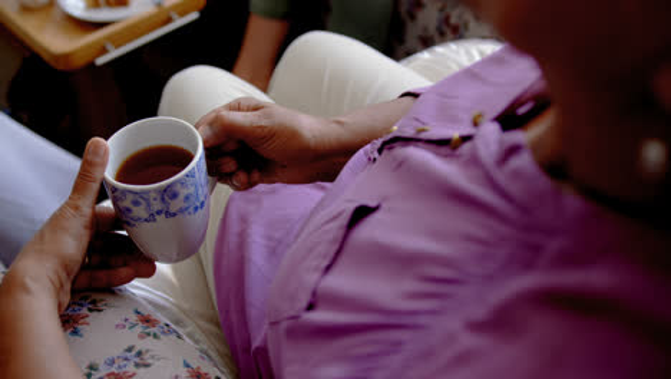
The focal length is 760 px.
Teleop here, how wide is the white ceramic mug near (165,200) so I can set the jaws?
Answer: Something like 7.9 cm.
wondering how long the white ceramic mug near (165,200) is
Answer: It measures roughly 11.3 cm.
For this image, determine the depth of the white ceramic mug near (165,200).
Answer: Estimated at 56.7 cm.
